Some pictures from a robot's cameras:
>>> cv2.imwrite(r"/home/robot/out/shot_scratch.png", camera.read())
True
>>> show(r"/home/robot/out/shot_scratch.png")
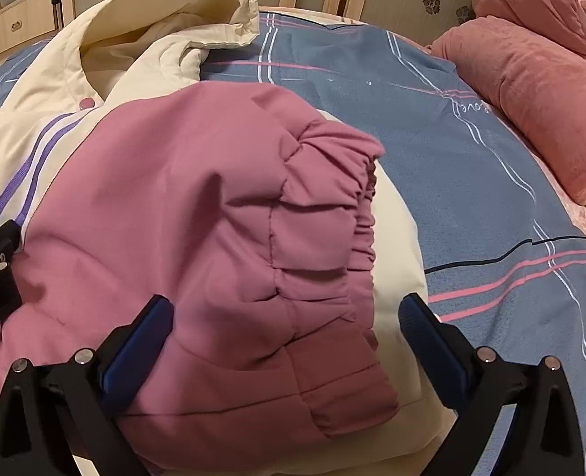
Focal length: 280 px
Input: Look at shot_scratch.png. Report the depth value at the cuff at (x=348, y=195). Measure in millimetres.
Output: 92 mm
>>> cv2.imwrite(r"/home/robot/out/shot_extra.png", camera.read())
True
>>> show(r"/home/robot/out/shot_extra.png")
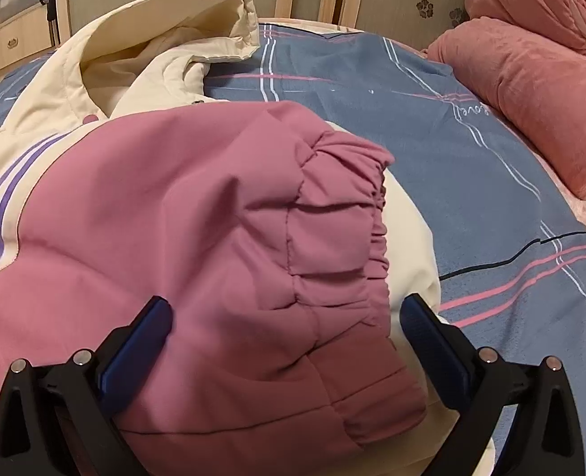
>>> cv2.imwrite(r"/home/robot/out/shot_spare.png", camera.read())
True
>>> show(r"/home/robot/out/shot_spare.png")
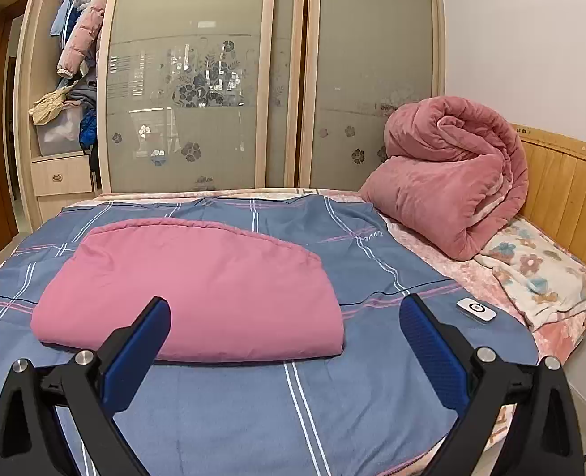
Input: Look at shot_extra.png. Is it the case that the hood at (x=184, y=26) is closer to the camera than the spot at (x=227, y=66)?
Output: yes
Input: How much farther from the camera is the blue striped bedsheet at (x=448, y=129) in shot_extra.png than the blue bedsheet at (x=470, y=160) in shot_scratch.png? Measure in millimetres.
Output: 47 mm
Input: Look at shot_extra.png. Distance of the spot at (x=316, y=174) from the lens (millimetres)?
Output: 90 mm
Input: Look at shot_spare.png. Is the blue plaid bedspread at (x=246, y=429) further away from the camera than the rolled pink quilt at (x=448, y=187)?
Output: no
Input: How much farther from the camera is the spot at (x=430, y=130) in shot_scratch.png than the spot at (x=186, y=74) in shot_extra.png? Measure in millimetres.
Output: 71 mm
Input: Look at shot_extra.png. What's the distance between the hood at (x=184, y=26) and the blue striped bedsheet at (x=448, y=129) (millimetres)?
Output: 389 mm
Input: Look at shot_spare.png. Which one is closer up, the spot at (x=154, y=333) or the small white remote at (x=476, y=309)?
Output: the spot at (x=154, y=333)
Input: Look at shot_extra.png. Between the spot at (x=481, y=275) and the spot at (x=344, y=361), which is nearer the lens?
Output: the spot at (x=344, y=361)
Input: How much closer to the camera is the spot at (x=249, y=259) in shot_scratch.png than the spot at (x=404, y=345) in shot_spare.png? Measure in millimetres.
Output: 354 mm
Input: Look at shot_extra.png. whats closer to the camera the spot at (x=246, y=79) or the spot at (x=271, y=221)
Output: the spot at (x=271, y=221)
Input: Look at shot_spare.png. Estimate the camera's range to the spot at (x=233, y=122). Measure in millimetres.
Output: 1154 mm
